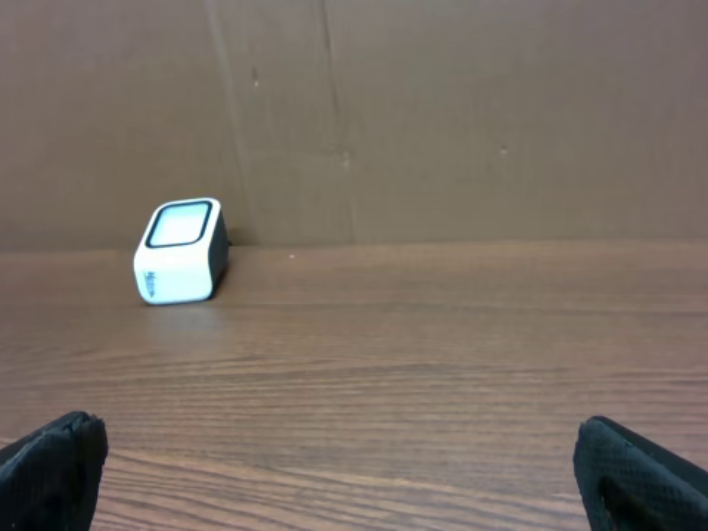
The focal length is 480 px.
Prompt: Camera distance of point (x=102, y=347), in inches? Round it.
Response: 19

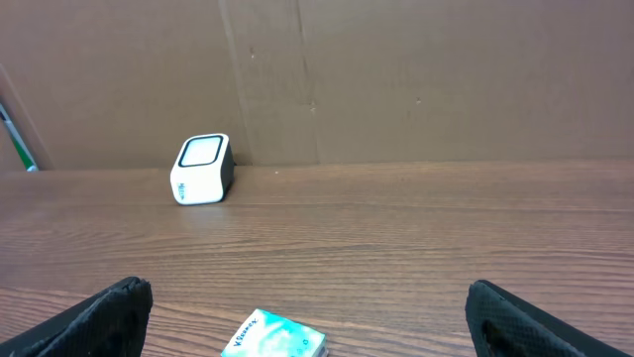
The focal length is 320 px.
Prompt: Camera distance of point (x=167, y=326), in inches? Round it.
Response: 13

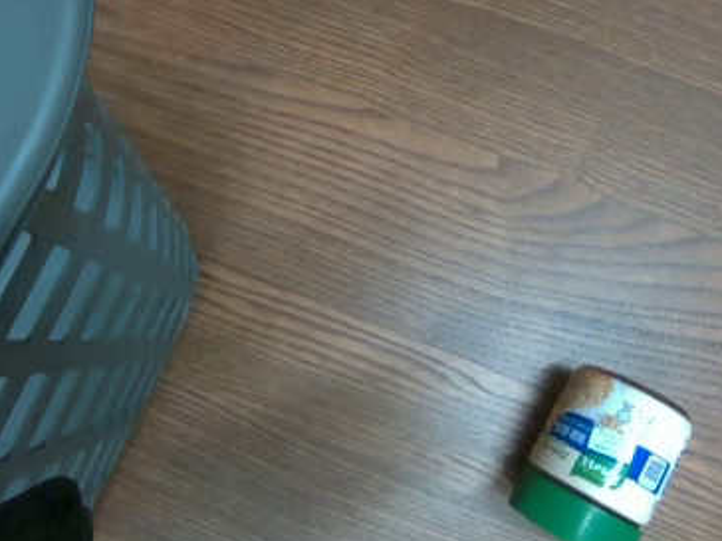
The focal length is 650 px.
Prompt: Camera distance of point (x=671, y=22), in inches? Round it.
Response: 16

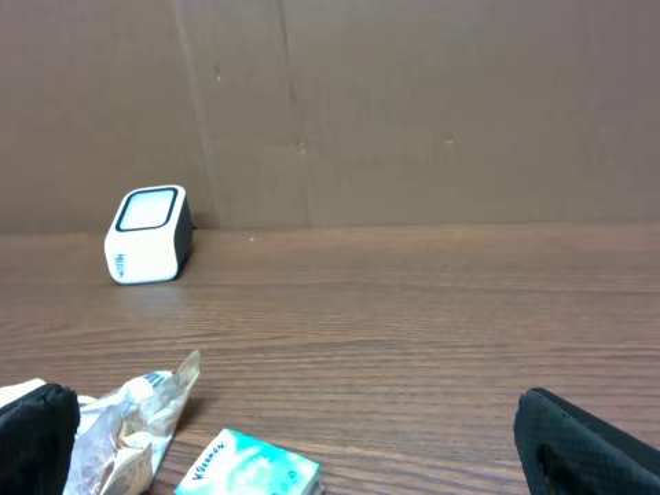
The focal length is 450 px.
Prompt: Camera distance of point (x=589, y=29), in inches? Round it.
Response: 19

